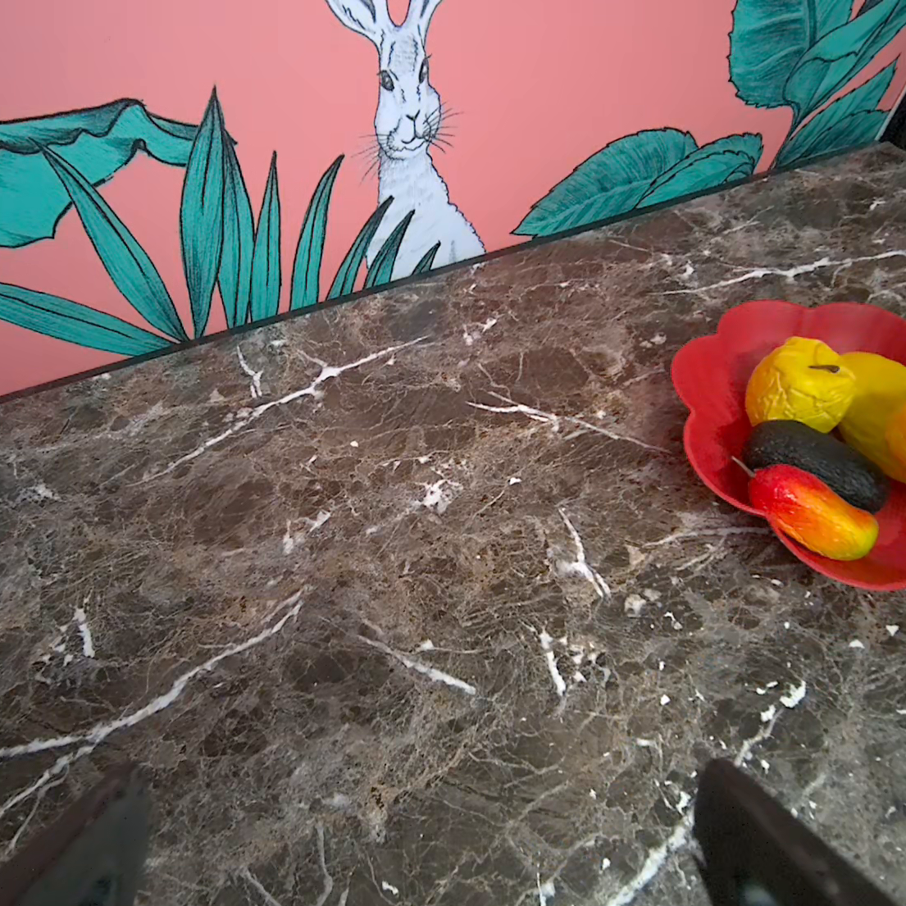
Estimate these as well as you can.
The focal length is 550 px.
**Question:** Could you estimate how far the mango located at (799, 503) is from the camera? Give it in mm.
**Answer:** About 354 mm.

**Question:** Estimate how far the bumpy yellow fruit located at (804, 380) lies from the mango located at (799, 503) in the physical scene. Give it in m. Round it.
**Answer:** Roughly 0.10 m.

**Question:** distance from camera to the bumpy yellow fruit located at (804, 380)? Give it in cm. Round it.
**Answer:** Maybe 40 cm.

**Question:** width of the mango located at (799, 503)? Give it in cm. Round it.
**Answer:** My estimate is 4 cm.

